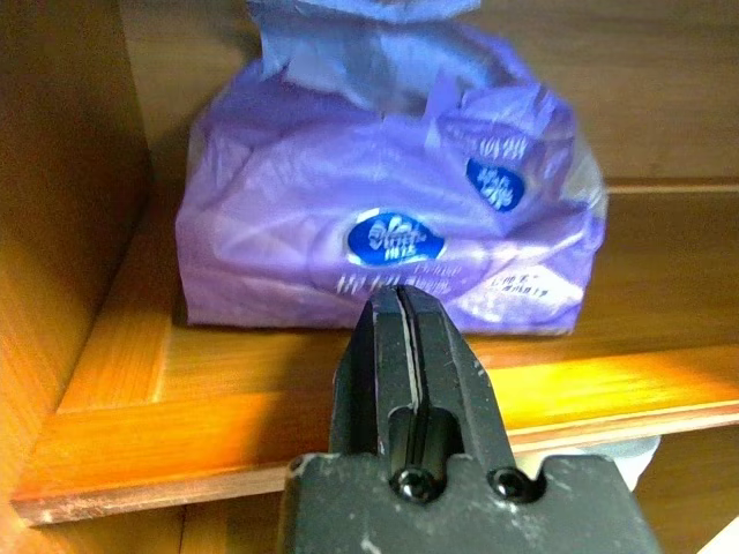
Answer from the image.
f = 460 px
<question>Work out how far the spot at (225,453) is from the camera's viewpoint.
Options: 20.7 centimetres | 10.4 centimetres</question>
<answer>10.4 centimetres</answer>
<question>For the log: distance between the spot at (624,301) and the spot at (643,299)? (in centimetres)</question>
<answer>1.0 centimetres</answer>
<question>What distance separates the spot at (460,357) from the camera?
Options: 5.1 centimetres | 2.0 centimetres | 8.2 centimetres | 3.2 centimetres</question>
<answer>8.2 centimetres</answer>
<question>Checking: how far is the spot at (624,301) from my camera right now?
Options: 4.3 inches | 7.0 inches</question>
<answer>7.0 inches</answer>
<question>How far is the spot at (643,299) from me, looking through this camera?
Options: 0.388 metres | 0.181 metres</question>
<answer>0.181 metres</answer>
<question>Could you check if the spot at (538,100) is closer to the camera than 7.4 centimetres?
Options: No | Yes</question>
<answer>No</answer>
